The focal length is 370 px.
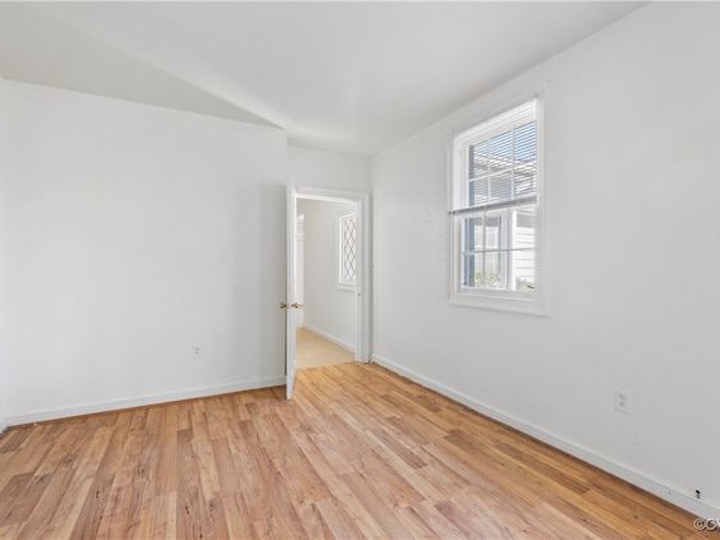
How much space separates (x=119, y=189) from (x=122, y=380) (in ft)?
5.10

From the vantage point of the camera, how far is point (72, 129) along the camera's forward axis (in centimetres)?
288

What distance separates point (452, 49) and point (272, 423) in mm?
2812

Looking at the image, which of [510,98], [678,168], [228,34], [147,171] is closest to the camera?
[678,168]

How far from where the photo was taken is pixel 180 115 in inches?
127

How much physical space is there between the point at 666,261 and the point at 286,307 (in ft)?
8.99

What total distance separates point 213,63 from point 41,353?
247 cm

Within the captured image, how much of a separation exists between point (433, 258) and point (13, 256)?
3.29 metres

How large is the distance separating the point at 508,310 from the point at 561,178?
37.7 inches

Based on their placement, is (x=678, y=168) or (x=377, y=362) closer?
(x=678, y=168)

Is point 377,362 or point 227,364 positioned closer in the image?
point 227,364

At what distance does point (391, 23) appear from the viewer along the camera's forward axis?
1.99 meters

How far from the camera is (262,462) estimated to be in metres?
2.21

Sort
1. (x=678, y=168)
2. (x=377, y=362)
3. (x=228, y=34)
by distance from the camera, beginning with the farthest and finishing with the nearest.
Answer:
(x=377, y=362) → (x=228, y=34) → (x=678, y=168)

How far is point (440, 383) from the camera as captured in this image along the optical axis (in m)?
3.36

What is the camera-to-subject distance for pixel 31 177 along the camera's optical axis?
2762 mm

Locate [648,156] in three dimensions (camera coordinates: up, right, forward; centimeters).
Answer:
(58, 148, 185)

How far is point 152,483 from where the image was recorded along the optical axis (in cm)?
201

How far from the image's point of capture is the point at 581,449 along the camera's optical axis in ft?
7.12

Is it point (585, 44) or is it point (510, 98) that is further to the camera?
point (510, 98)

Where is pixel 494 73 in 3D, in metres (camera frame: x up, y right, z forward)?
(1.34, 0.92, 2.50)

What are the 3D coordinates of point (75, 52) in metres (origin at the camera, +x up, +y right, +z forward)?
(1.36, -1.78, 2.35)

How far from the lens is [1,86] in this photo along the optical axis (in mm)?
2643
